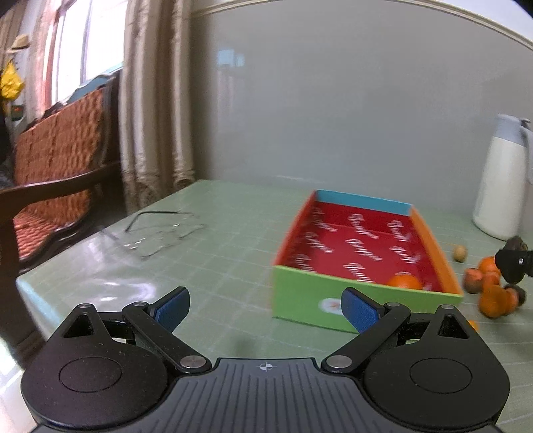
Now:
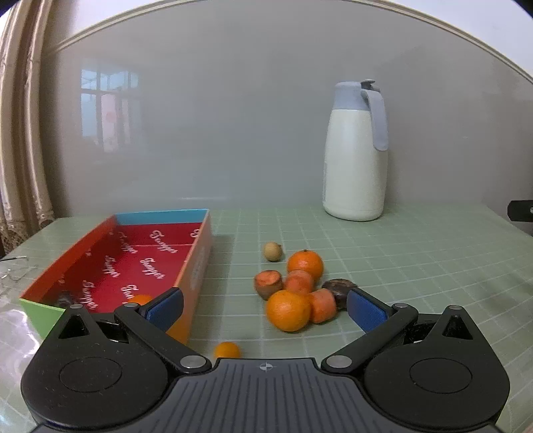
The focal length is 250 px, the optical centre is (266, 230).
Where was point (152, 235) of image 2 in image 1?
[350, 217]
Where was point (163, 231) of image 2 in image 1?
[363, 216]
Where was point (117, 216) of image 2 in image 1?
[317, 191]
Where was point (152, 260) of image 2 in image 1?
[358, 241]
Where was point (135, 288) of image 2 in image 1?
[360, 267]
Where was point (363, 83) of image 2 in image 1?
[522, 121]
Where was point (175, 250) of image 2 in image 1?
[376, 236]
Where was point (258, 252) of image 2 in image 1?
[447, 252]
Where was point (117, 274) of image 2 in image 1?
[329, 250]
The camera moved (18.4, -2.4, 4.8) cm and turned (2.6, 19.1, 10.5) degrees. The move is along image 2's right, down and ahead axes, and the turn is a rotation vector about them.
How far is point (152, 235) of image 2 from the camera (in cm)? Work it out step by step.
In image 1: (350, 217)
Lens distortion: too large to triangulate
Depth ≈ 37.7 cm
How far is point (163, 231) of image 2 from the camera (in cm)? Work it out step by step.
In image 1: (363, 216)
Lens distortion: too large to triangulate
Depth ≈ 37.7 cm
